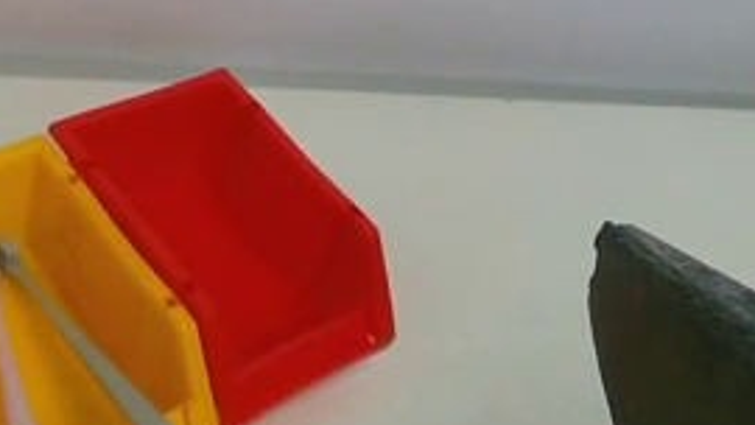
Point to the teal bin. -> Not in view
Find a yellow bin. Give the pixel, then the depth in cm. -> column 85, row 250, 56.6 centimetres
